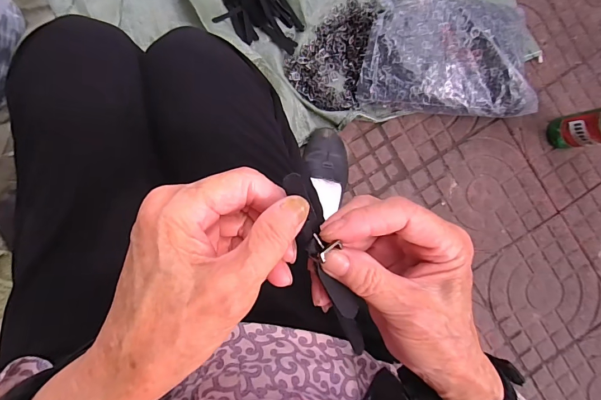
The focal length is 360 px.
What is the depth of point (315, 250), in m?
0.199
